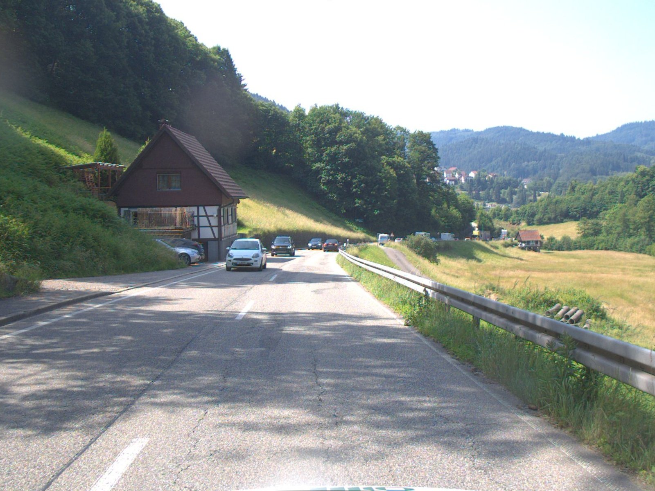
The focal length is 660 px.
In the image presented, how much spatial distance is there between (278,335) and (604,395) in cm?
606

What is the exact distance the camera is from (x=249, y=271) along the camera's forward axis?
101 ft

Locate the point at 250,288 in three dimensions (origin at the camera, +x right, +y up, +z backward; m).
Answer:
(-2.42, -1.29, -20.73)

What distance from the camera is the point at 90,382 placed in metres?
7.14

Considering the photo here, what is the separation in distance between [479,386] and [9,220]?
61.9 feet

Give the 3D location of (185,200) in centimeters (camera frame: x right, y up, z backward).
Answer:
(-927, 281, -4310)

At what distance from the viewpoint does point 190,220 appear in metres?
41.9

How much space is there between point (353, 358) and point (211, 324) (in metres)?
4.16

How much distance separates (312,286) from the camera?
21.9 meters

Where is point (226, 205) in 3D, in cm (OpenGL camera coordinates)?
(-657, 247, -4310)

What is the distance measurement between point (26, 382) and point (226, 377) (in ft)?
7.03

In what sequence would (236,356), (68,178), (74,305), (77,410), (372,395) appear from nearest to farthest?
(77,410)
(372,395)
(236,356)
(74,305)
(68,178)

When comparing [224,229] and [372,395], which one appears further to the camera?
[224,229]

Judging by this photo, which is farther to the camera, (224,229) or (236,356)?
(224,229)

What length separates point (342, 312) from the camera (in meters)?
14.3

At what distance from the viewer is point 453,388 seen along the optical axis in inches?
278

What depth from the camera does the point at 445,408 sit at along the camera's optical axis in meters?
6.24

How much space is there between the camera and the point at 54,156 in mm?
44501

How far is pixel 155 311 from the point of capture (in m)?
14.1

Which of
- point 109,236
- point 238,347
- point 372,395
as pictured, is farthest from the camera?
point 109,236

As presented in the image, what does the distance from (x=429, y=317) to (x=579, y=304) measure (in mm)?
59108

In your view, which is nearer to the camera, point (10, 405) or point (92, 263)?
point (10, 405)

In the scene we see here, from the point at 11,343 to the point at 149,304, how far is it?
19.4ft
